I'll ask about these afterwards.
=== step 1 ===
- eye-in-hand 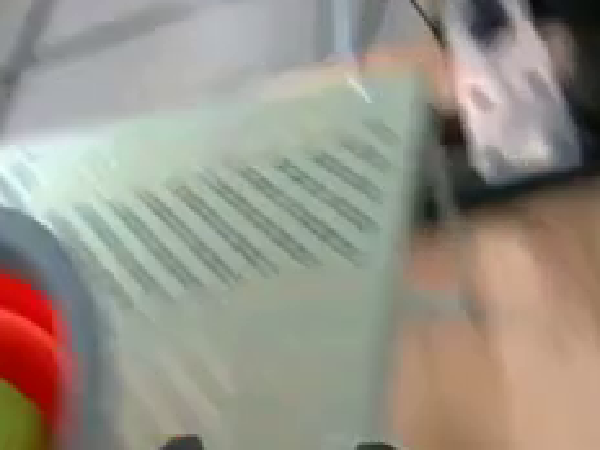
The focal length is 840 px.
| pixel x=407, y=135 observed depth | 0.309 metres |
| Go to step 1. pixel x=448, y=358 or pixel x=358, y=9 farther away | pixel x=358, y=9 |
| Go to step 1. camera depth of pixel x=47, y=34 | 2.902 metres |
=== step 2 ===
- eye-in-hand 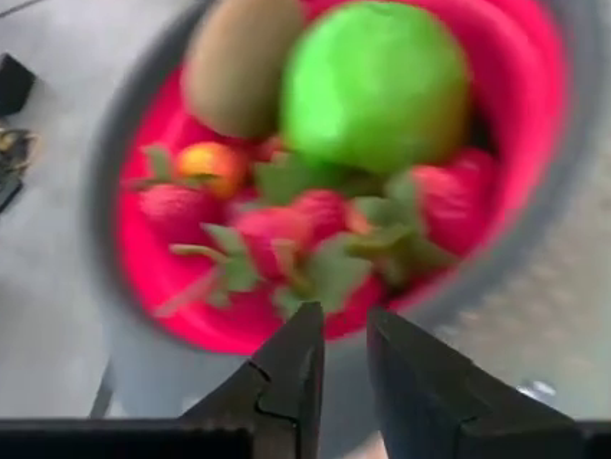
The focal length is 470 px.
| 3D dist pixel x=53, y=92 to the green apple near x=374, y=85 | 2.822 metres |
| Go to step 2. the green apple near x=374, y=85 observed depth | 0.164 metres |
